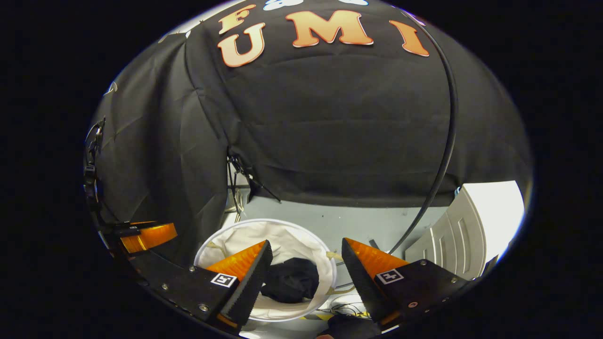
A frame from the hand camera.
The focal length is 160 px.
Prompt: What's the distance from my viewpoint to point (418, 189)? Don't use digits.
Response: eight hundred six millimetres

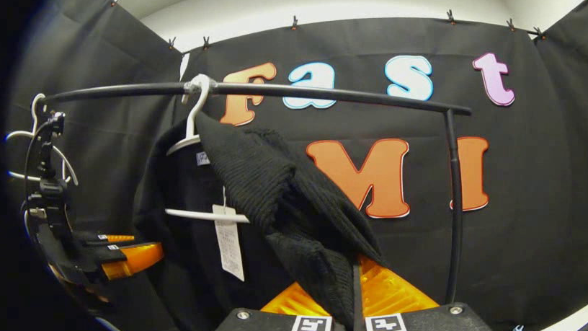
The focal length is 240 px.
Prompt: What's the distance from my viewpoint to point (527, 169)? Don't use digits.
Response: five hundred sixty-two millimetres

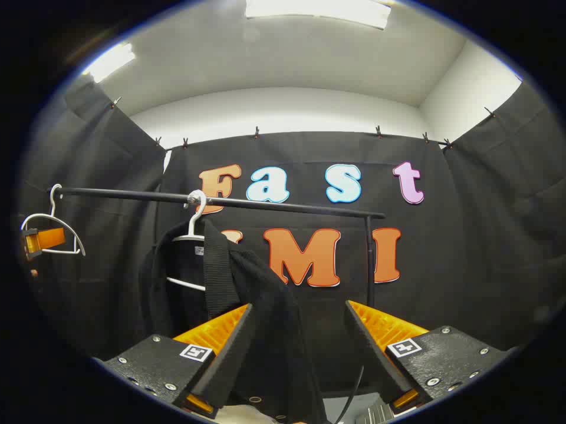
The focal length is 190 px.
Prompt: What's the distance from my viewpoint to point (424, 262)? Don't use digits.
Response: seven hundred sixty-six millimetres

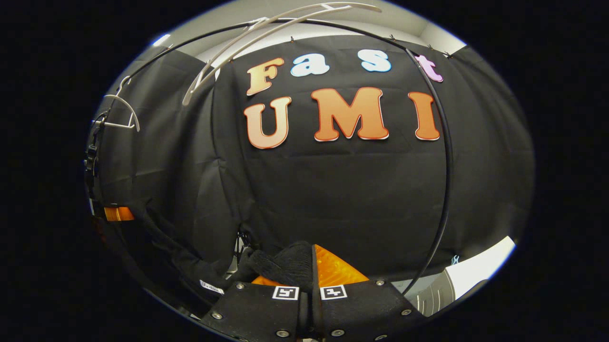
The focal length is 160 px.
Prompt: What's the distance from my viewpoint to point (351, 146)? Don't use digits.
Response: six hundred ninety-nine millimetres

